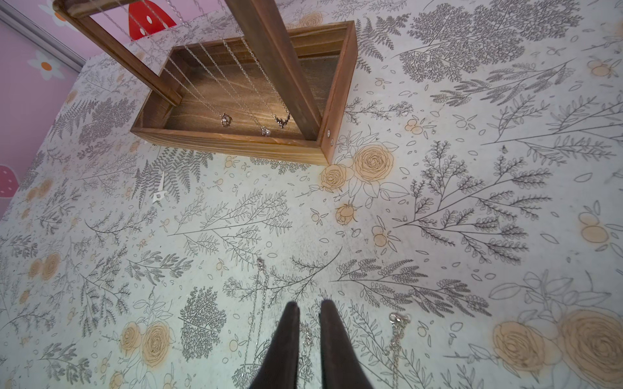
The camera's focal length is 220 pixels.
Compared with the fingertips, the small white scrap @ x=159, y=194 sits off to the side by 214 mm left.
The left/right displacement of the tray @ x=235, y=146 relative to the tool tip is 83 mm left.
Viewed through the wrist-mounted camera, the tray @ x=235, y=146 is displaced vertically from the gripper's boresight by 23 mm up.
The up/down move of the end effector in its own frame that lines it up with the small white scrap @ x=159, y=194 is 53 mm down.
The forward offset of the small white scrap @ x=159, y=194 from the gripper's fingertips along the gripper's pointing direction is 211 mm.
